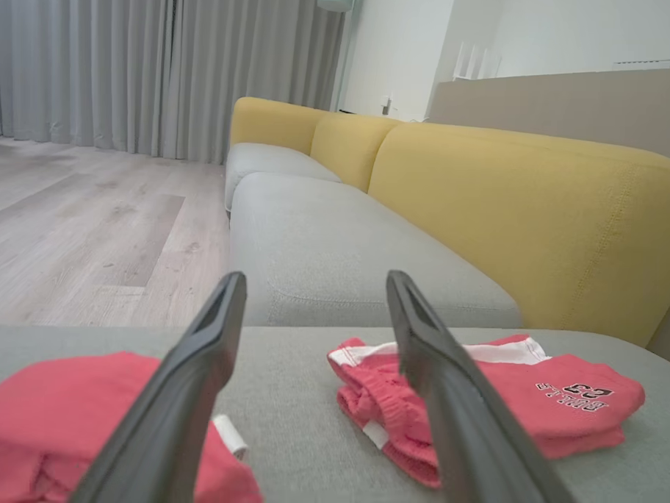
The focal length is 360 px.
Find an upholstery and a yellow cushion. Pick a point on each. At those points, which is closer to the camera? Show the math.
Upholstery: pixel (318, 240), depth ≈ 77.8 cm
Yellow cushion: pixel (576, 217), depth ≈ 69.1 cm
Depths: 69.1 < 77.8
Answer: yellow cushion
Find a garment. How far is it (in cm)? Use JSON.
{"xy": [5, 448], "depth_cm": 16.5}
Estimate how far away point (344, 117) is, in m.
2.247
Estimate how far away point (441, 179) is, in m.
1.143
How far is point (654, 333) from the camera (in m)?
0.783
